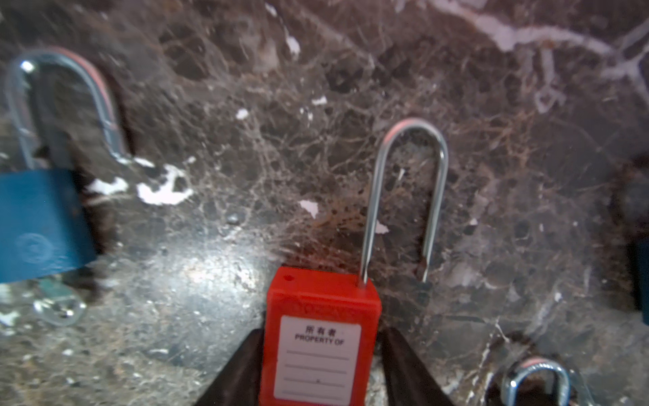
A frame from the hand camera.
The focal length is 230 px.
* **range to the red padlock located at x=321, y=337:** 7.5 centimeters
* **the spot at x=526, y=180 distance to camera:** 8.8 centimeters
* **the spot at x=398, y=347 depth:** 7.6 centimeters
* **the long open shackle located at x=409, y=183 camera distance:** 8.9 centimeters
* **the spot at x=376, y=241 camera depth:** 9.2 centimeters
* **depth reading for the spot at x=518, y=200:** 9.0 centimeters
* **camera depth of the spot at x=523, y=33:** 8.0 centimeters
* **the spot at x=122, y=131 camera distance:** 8.3 centimeters
